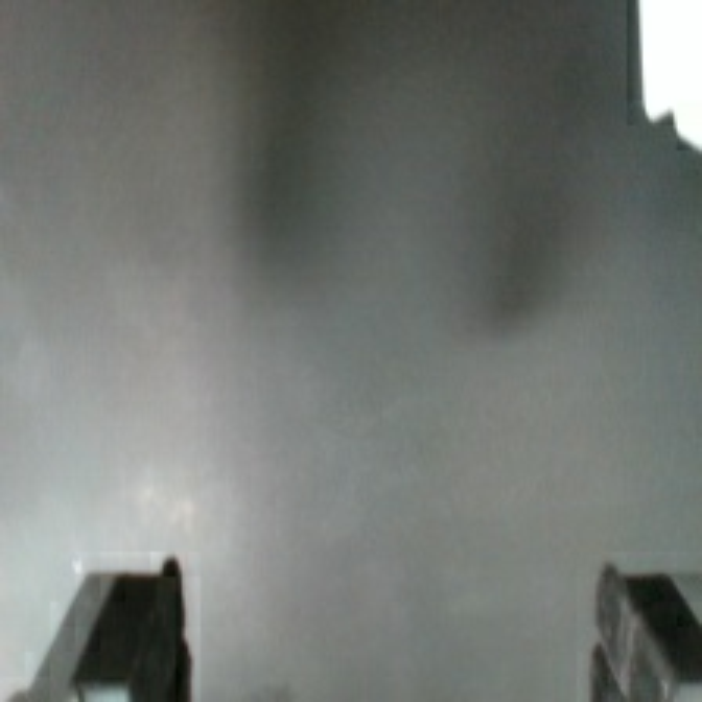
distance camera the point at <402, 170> approximately 0.098 m
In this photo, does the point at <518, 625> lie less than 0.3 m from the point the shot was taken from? yes
